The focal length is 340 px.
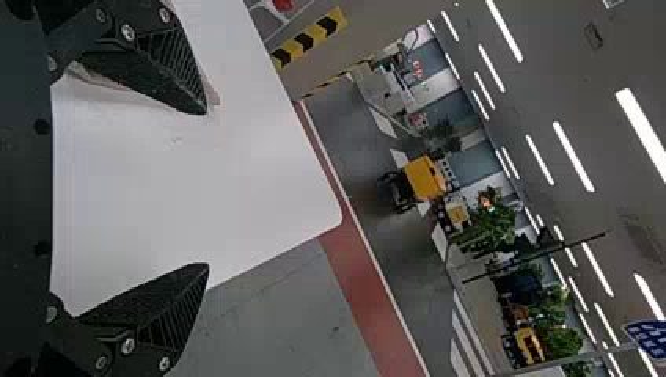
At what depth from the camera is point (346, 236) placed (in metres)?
2.823

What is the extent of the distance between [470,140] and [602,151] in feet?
26.257

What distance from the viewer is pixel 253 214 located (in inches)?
14.78

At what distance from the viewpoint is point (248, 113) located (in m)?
0.470

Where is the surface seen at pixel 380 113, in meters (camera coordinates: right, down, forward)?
(1.001, -1.715, 7.998)

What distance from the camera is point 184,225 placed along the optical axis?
283mm

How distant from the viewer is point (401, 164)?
739.0 cm

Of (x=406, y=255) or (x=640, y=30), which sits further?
(x=406, y=255)

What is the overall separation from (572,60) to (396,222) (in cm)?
288.4

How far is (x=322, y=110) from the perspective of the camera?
3.878 m

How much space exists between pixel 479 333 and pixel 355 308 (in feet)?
15.877

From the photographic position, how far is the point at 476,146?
1235.6 centimetres

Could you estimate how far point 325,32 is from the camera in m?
2.254

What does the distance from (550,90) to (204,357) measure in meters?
5.871

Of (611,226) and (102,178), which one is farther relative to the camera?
(611,226)

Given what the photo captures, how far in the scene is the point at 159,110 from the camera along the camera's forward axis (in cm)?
31.6

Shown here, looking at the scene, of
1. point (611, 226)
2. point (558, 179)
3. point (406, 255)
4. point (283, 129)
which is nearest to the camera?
point (283, 129)

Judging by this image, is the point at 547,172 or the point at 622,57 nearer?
the point at 622,57

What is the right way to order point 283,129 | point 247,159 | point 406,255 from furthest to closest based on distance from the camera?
point 406,255
point 283,129
point 247,159

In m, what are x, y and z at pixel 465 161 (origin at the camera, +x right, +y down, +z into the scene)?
(4.678, -0.955, 12.488)

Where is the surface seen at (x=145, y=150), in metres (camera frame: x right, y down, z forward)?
(-0.160, -0.031, 0.281)

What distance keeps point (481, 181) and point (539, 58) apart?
7.960m

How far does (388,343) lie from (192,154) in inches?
103.53
